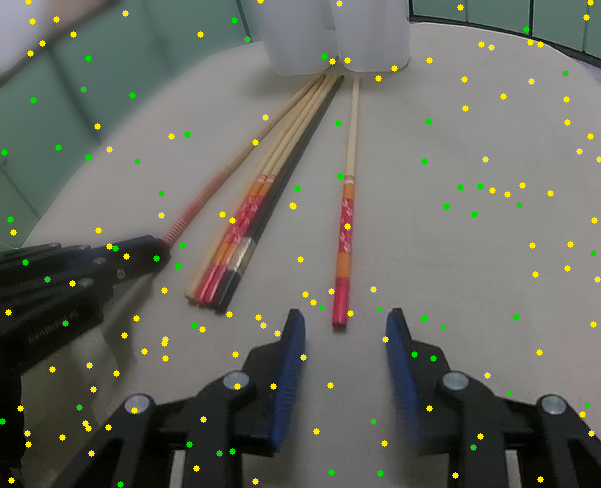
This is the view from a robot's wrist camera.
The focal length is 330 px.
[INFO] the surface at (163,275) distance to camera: 18.0 cm.
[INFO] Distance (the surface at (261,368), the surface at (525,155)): 18.6 cm.
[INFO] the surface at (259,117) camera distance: 26.7 cm.
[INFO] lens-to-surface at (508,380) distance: 9.7 cm.
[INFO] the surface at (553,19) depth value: 116.4 cm.
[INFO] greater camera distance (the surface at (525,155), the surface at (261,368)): The surface at (525,155).
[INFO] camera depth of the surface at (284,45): 28.2 cm.
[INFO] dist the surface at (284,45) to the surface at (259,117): 8.9 cm.
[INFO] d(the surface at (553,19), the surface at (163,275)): 224.6 cm.
